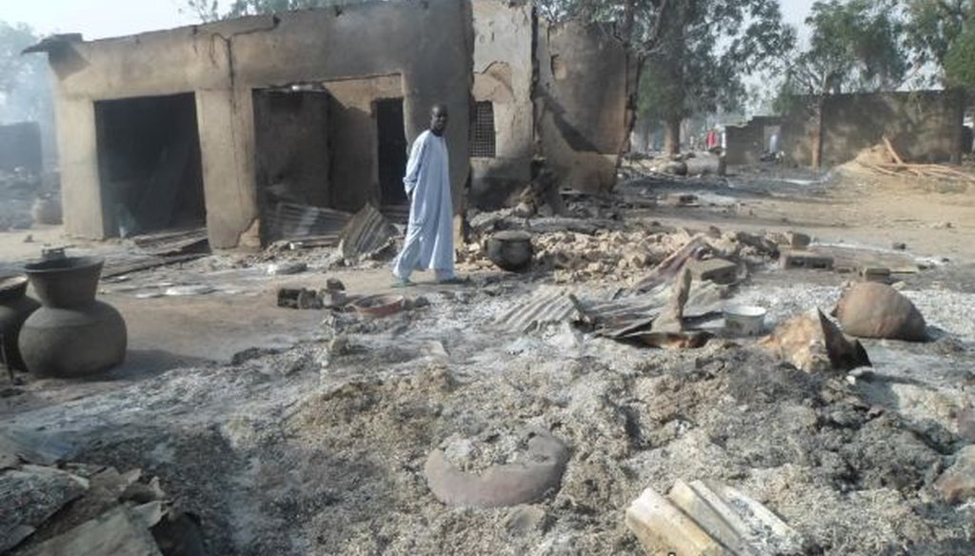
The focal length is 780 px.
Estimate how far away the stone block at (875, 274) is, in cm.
706.6
